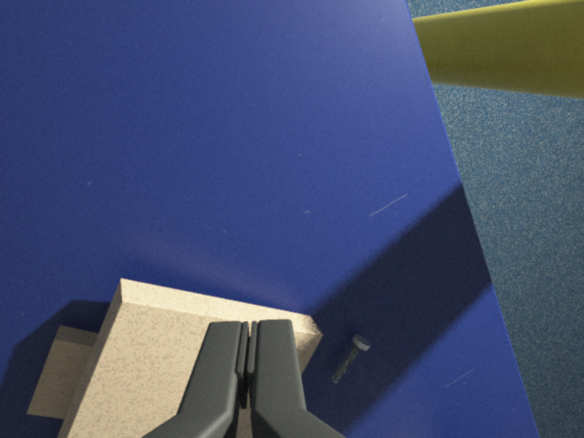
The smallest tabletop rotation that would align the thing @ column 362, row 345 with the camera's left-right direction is 57 degrees.
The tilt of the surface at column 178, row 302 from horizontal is 90 degrees.
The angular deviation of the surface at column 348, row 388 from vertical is 90 degrees.
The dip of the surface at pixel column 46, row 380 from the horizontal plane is 0 degrees.
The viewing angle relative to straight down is 26 degrees.
